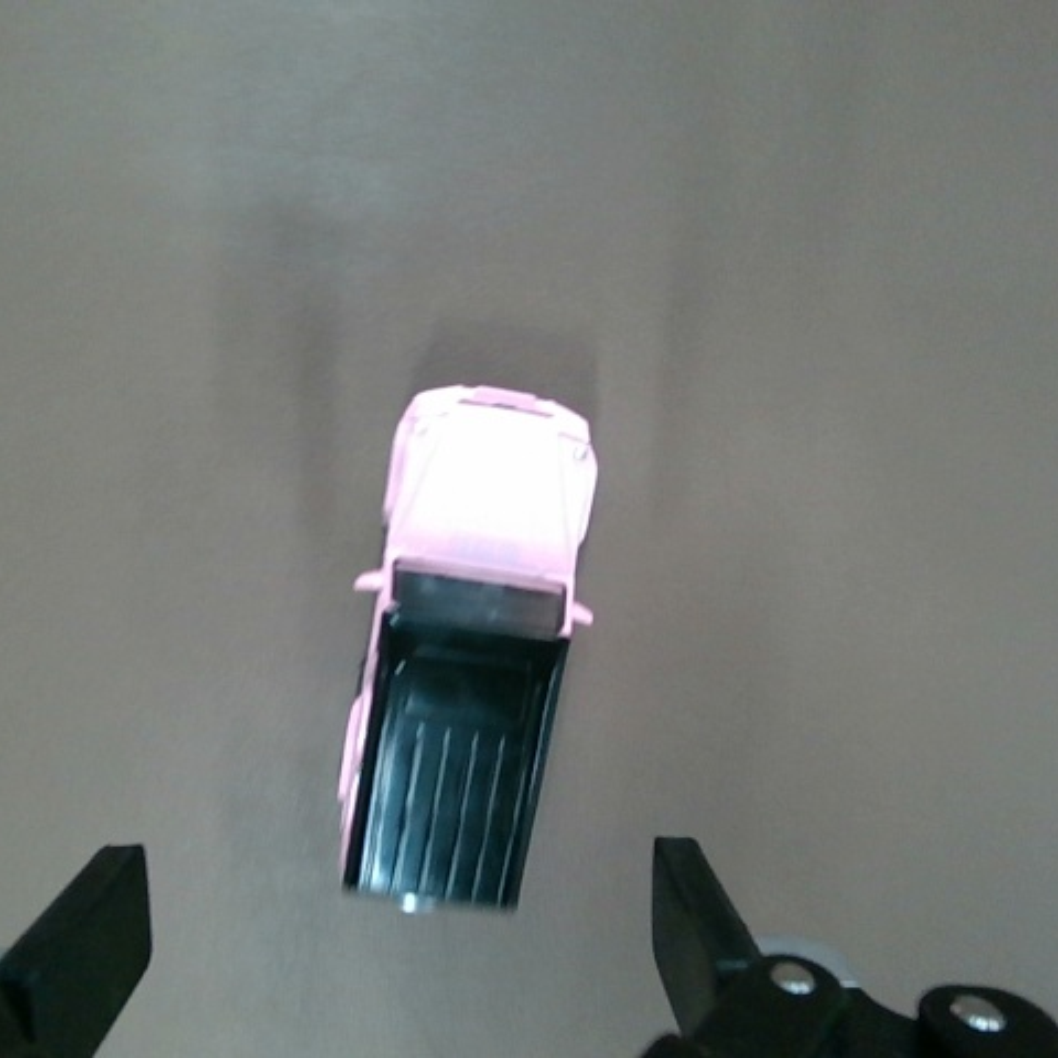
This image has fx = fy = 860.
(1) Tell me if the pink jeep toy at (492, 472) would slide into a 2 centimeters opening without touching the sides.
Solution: no
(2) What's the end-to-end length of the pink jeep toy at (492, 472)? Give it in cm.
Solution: approximately 11.6 centimeters
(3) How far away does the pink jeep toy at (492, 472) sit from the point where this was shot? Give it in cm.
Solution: approximately 19.1 centimeters
